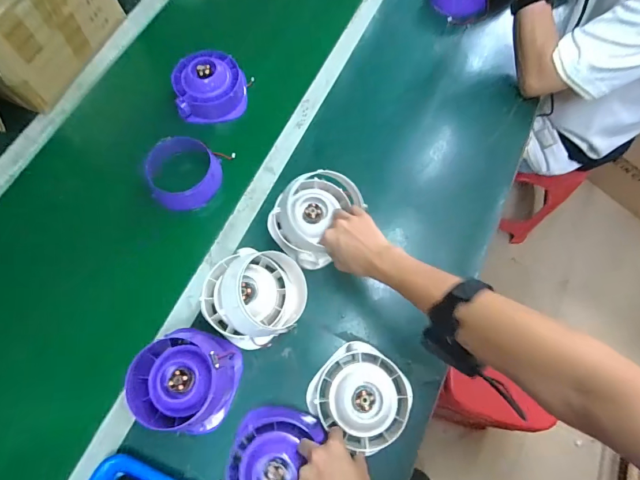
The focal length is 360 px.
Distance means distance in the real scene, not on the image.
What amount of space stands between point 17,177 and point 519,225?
1.479 metres

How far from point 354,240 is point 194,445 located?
371mm

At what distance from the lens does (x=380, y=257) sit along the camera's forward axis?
46.3 centimetres

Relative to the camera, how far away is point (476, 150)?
0.647 metres

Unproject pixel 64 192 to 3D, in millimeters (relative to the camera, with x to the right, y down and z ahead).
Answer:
(-537, -100, 763)

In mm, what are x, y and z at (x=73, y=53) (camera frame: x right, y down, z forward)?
(-471, -357, 693)

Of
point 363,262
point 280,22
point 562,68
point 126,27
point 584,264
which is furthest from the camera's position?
point 584,264

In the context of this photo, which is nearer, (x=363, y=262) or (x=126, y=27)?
(x=363, y=262)

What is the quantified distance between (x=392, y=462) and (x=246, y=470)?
7.99 inches

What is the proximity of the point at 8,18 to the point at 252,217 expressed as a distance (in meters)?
0.488

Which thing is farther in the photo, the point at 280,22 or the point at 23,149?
the point at 280,22

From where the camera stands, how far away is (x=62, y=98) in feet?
2.336

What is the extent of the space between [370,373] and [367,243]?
0.618ft

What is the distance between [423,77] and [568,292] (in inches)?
40.55

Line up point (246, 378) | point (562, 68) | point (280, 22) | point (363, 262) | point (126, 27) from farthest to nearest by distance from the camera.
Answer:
point (280, 22) > point (126, 27) > point (562, 68) > point (246, 378) > point (363, 262)

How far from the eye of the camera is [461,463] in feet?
3.715

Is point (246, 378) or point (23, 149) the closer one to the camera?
point (246, 378)

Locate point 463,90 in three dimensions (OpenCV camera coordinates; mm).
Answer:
(282, -294, 710)

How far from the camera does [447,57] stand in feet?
2.431

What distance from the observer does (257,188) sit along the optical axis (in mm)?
663

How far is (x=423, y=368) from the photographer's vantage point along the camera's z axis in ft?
1.839

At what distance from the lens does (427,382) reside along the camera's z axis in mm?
552

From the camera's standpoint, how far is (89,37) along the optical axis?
2.319ft
